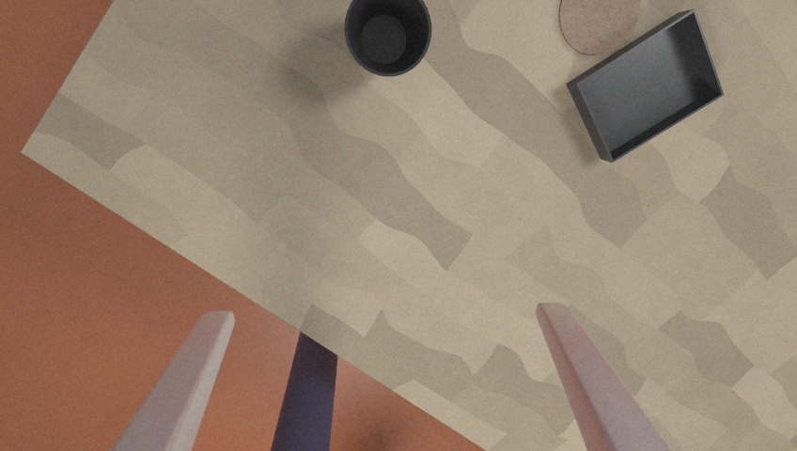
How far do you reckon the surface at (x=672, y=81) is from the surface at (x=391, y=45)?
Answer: 33.2 cm
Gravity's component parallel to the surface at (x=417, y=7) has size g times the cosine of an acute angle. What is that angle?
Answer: 9°
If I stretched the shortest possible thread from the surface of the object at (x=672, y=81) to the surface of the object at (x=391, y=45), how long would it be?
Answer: 18.2 cm
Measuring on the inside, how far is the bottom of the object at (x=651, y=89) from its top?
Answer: 2.4 cm
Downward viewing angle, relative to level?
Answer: 71°
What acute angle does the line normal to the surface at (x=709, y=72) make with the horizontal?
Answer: 1°
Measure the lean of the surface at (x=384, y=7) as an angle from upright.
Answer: 8°
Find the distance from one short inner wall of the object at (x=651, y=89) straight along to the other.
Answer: 13.8 cm
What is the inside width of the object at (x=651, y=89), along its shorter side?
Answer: 9.9 cm
